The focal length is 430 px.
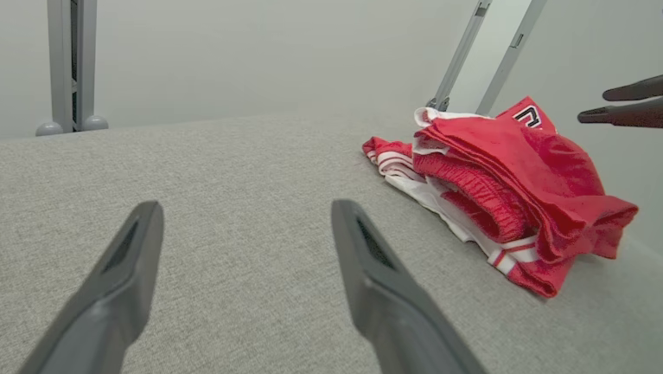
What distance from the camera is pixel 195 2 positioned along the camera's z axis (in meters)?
0.636

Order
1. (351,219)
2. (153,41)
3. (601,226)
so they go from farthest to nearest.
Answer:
(153,41)
(601,226)
(351,219)

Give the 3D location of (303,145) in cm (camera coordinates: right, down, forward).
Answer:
(-2.9, -4.2, 44.5)

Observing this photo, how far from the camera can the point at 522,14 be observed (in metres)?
1.052

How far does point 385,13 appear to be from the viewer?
937 millimetres

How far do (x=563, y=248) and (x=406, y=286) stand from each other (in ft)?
1.008

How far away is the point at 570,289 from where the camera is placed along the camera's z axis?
36.9cm

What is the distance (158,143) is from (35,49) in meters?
0.308

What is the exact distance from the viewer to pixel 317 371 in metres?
0.219

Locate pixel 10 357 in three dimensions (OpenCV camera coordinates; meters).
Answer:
(-0.136, 0.074, 0.166)

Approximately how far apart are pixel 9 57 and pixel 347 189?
1.547 ft

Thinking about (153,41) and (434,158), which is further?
(153,41)

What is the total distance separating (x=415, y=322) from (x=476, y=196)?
29.2cm

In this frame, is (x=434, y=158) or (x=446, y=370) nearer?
(x=446, y=370)

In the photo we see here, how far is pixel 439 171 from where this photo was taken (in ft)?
1.246

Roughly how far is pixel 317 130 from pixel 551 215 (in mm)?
245

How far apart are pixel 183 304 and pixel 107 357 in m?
0.163

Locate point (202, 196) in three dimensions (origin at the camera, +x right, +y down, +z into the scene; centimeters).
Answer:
(-9.5, 0.8, 30.8)

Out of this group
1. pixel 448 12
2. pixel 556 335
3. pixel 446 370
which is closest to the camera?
pixel 446 370

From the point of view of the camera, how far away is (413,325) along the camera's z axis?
74 mm

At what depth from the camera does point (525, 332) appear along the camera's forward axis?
306 millimetres

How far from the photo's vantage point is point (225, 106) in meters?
0.796

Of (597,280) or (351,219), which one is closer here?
(351,219)
